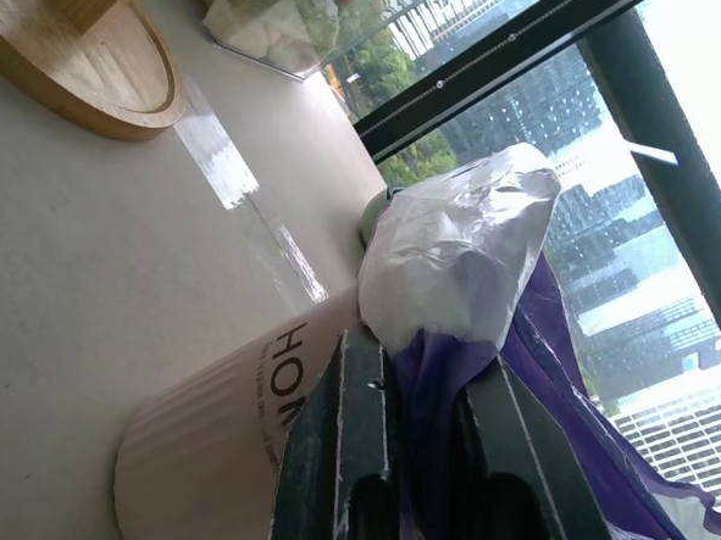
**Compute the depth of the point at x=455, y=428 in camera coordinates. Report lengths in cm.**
6.6 centimetres.

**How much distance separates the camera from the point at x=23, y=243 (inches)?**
6.0 inches.

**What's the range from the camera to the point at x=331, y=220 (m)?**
0.413 metres.

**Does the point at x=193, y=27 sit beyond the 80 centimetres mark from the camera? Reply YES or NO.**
NO.

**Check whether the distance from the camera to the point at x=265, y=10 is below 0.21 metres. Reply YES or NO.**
NO.

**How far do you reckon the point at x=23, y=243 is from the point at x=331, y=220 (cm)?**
27.6 centimetres.

